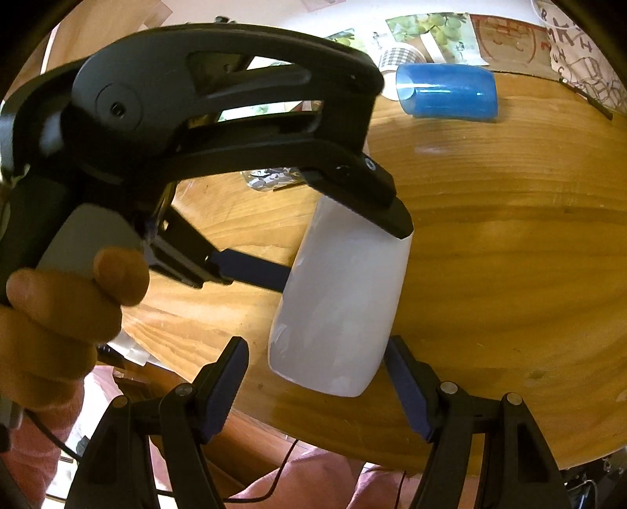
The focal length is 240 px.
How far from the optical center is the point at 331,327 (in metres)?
0.090

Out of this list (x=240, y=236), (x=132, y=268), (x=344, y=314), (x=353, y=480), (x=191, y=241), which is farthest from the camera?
(x=353, y=480)

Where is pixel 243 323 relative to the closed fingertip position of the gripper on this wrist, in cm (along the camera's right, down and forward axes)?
(-6.1, 0.2, 6.1)

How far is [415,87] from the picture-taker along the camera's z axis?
0.167 meters

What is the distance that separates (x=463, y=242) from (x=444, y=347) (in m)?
0.067

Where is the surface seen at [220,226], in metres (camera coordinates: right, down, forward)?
(-0.120, -0.062, 0.282)

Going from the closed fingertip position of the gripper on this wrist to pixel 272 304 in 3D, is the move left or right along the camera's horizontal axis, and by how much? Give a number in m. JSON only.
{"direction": "left", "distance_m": 0.036}

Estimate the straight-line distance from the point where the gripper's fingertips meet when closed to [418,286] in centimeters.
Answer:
6.7

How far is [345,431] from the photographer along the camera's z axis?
11.7 cm

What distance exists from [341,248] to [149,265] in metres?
0.113

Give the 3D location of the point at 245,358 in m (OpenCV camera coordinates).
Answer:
(-0.035, 0.040, 0.110)

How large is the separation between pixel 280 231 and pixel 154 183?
158mm

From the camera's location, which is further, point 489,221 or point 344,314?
point 489,221

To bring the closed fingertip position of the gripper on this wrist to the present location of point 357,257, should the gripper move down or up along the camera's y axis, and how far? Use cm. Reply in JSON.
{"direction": "up", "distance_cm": 4.4}

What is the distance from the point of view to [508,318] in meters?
0.101

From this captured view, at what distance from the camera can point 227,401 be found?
85 mm

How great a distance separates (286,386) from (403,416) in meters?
0.077

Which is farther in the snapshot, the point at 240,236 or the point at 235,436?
the point at 235,436

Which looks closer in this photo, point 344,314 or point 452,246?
point 344,314

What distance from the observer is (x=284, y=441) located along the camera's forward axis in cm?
86.9

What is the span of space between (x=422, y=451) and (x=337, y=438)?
4.9 cm

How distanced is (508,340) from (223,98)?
0.155m

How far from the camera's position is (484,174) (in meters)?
0.143

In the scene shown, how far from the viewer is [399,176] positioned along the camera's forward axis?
0.181m

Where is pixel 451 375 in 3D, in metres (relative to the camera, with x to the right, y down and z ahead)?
(0.070, 0.052, 0.105)

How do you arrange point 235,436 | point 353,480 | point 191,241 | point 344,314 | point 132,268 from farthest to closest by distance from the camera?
1. point 235,436
2. point 353,480
3. point 191,241
4. point 344,314
5. point 132,268

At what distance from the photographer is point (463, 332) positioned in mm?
112
